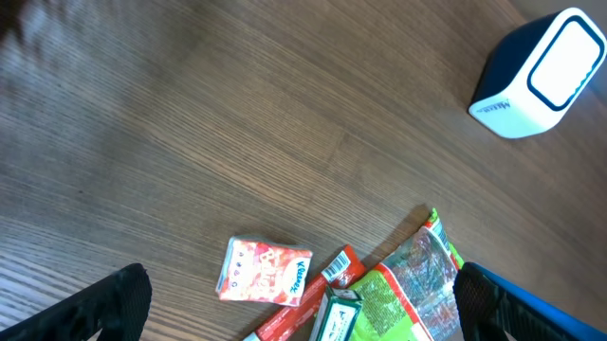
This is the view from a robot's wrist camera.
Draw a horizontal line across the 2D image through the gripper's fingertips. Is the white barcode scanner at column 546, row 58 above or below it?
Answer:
Above.
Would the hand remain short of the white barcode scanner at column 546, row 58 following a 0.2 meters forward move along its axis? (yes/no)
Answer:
Yes.
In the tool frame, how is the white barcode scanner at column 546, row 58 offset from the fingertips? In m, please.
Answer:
Right 0.258 meters, up 0.038 meters, forward 0.273 meters.
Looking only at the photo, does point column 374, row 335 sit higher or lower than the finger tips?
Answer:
Lower.
